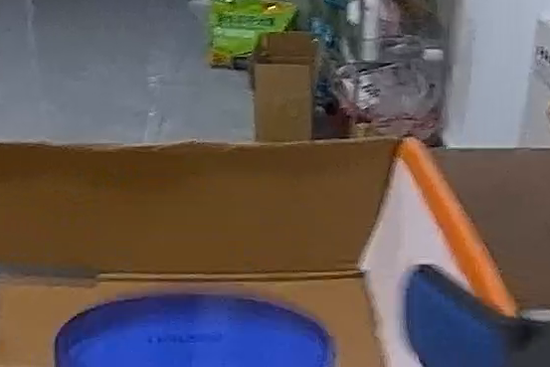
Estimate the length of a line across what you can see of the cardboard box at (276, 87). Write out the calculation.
True span ≈ 16.9 cm
Endpoints: (253, 87), (314, 87)
Span in the image = 314 - 253 = 61 px
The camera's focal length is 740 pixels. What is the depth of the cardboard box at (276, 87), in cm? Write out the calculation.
Distance = focal length · true span / span in the image = 740 · 16.9 / 61 = 205.0 cm
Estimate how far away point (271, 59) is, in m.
2.05
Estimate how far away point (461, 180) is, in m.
0.41
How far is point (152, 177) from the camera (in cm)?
31.0
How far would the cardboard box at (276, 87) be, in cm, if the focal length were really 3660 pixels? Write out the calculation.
Distance = focal length · true span / span in the image = 3660 · 16.9 / 61 = 1014.0 cm
